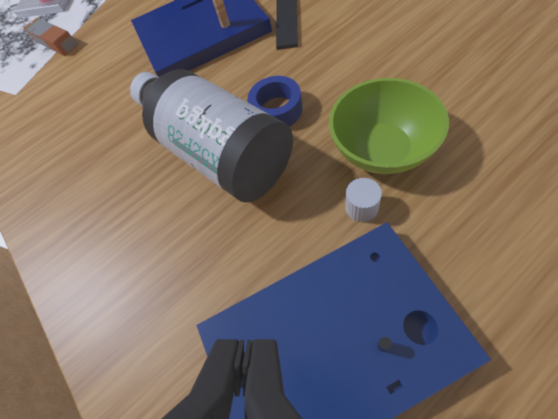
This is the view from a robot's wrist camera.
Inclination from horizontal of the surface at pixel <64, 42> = 90°
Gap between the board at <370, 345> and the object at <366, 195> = 1.2 cm
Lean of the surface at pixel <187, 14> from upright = 89°
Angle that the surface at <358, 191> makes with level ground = 0°
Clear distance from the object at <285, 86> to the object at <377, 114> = 3.8 cm
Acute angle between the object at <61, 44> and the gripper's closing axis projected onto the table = 35°
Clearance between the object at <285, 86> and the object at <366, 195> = 9.0 cm
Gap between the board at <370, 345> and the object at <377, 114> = 3.6 cm
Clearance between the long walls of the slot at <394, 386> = 0.4 cm
